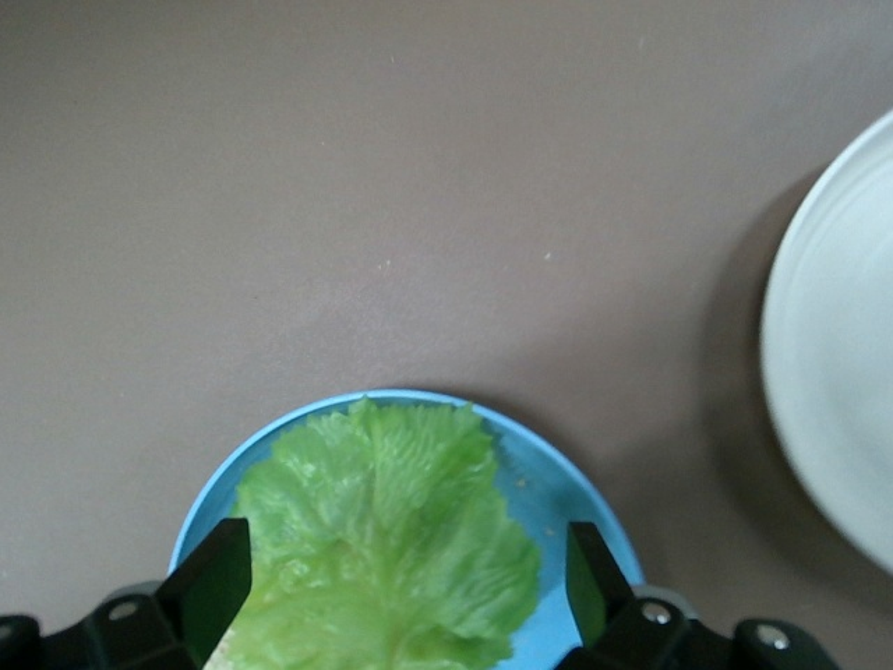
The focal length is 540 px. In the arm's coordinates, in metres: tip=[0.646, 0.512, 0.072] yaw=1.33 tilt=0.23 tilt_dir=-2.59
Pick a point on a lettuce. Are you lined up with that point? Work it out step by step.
Lettuce: at (392, 561)
Going straight down, the gripper lands at: (441, 496)
Gap right in the image ~ -0.019 m
Gap up in the image ~ -0.024 m
Image right, in the arm's axes = (cos(yaw), sin(yaw)) = (cos(1.33), sin(1.33)) = (0.238, 0.971)
Image up, in the arm's axes = (-sin(yaw), cos(yaw)) = (-0.971, 0.238)
Move = gap right * image right + gap up * image up = -0.019 * (0.238, 0.971) + (-0.024) * (-0.971, 0.238) = (0.019, -0.024) m
Target = tip + move = (0.646, 0.512) + (0.019, -0.024) = (0.665, 0.488) m
Length of the move = sqrt(0.019**2 + (-0.024)**2) = 0.031 m
Lined up (within 0.02 m)? 0.031 >= 0.02, so no
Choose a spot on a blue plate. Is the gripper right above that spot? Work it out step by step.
Blue plate: at (550, 494)
Going straight down, the gripper lands at: (441, 496)
Gap right in the image ~ 0.042 m
Gap up in the image ~ -0.003 m
Image right, in the arm's axes = (cos(yaw), sin(yaw)) = (cos(1.33), sin(1.33)) = (0.238, 0.971)
Image up, in the arm's axes = (-sin(yaw), cos(yaw)) = (-0.971, 0.238)
Move = gap right * image right + gap up * image up = 0.042 * (0.238, 0.971) + (-0.003) * (-0.971, 0.238) = (0.013, 0.040) m
Target = tip + move = (0.646, 0.512) + (0.013, 0.040) = (0.659, 0.552) m
Length of the move = sqrt(0.013**2 + 0.040**2) = 0.042 m
Lined up (within 0.02 m)? 0.042 >= 0.02, so no
